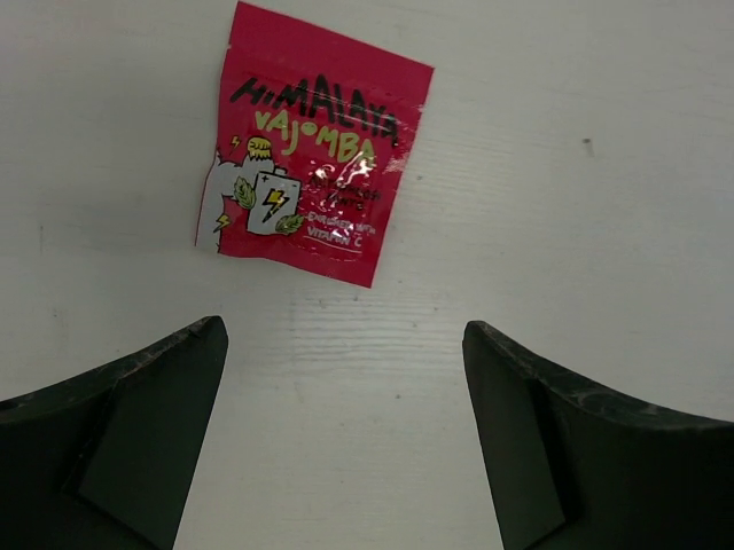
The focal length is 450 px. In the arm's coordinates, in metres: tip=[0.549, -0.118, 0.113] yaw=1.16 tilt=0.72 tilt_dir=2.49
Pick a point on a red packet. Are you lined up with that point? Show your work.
Red packet: pixel (319, 108)
Going straight down, the gripper lands at: (316, 283)
Error right in the picture ≈ 0.001 m
Error up in the picture ≈ 0.081 m
Picture right, in the arm's axes = (cos(yaw), sin(yaw)) = (cos(1.16), sin(1.16)) = (0.399, 0.917)
Picture up, in the arm's axes = (-sin(yaw), cos(yaw)) = (-0.917, 0.399)
Move = error right × picture right + error up × picture up = 0.001 × (0.399, 0.917) + 0.081 × (-0.917, 0.399) = (-0.074, 0.033) m
Goal = tip + move = (0.549, -0.118) + (-0.074, 0.033) = (0.475, -0.085) m
Distance to move = √((-0.074)² + 0.033²) = 0.081 m
Lined up (within 0.02 m)? 0.081 ≥ 0.02, so no
